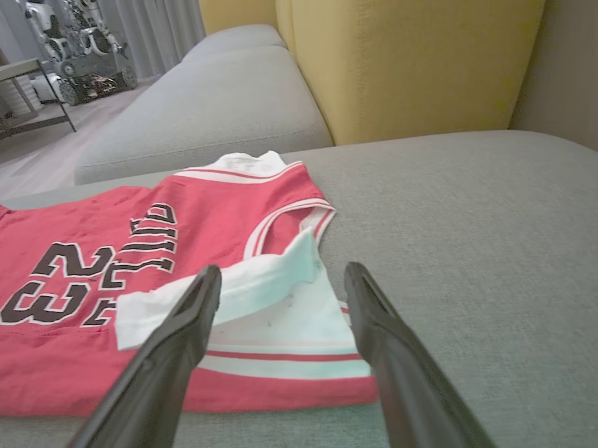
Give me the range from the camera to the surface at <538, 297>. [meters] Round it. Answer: 0.20 m
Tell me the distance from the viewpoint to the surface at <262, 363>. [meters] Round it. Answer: 0.17 m
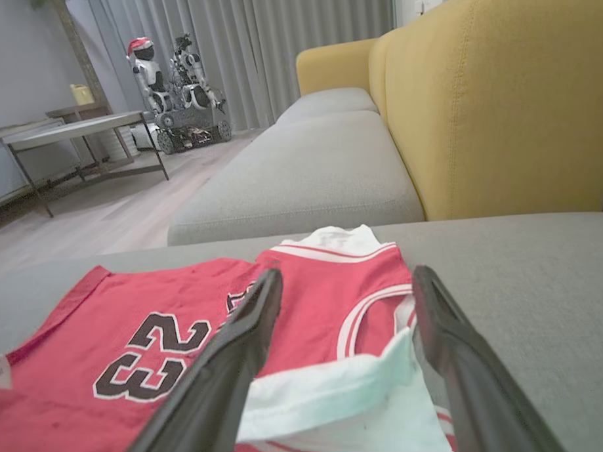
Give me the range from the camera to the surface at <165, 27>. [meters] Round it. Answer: 3.57 m
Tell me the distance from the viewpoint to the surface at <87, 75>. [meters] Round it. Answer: 3.18 m
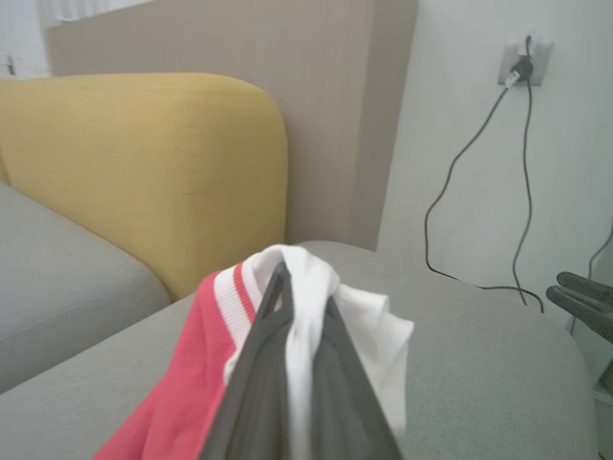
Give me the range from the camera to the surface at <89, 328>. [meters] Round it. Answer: 0.47 m
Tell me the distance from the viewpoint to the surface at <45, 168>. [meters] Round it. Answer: 0.85 m
